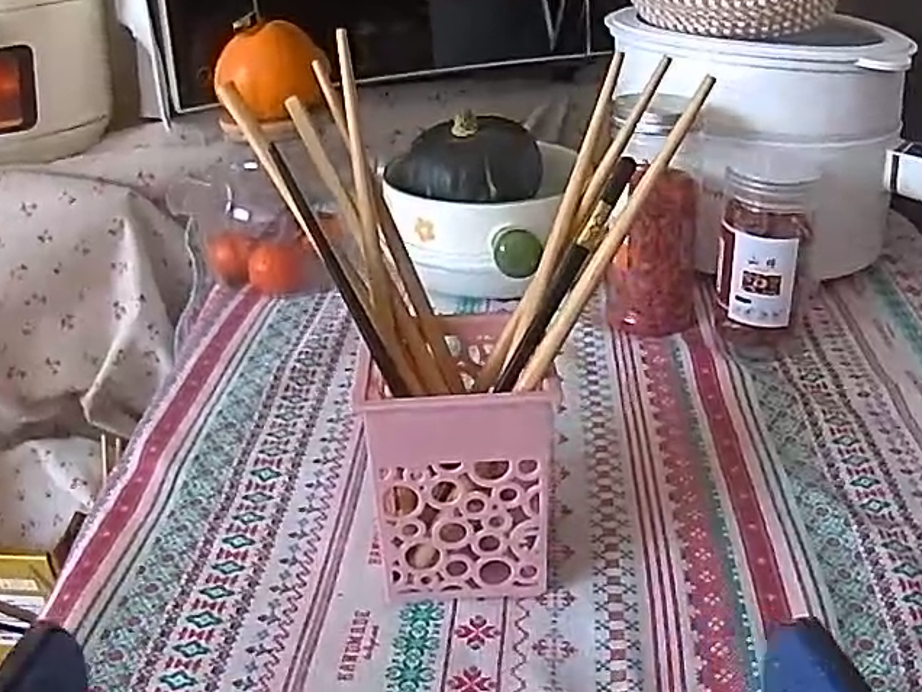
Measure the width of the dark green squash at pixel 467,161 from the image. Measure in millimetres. Best guess: 99 millimetres.
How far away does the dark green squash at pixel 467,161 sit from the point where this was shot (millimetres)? The depth is 619 millimetres.
